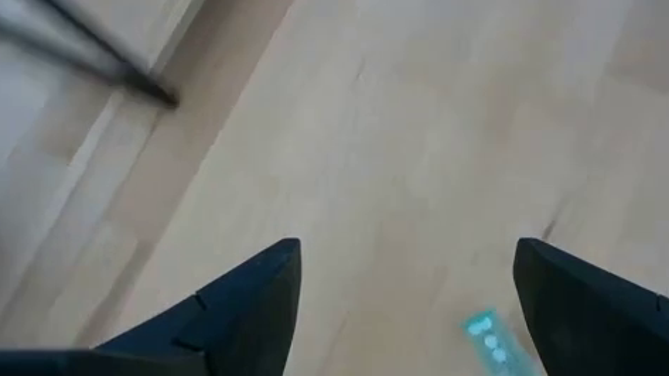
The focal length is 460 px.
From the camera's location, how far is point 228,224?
326 mm

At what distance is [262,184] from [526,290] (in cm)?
25.1

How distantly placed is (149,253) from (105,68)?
5.58 inches

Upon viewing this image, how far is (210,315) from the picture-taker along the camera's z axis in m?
0.069

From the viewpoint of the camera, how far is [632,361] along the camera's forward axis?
2.47 inches

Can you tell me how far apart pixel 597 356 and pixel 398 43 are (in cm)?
30.0

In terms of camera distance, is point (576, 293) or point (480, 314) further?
point (480, 314)

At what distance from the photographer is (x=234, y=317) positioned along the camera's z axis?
69 millimetres

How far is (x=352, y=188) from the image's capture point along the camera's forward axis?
1.045ft

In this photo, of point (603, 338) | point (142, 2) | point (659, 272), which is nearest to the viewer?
point (603, 338)

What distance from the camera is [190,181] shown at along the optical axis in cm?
33.7

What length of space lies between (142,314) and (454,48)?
0.290 metres

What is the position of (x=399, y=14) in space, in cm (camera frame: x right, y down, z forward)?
(5.0, -13.2, 34.4)

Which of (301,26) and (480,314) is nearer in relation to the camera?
(480,314)

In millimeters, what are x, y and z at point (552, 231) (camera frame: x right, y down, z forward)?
(144, 28, 293)

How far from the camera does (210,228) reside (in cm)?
32.7

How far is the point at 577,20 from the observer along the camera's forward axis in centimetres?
32.3

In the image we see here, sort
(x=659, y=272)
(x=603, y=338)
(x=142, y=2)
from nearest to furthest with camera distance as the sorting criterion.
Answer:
1. (x=603, y=338)
2. (x=659, y=272)
3. (x=142, y=2)

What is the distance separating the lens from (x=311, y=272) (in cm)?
31.0

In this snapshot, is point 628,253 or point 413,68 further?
point 413,68

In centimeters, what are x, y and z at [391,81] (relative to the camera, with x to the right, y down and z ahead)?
(4.2, -7.8, 33.2)

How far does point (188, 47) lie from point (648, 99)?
0.340 meters

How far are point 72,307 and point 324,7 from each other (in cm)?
28.3
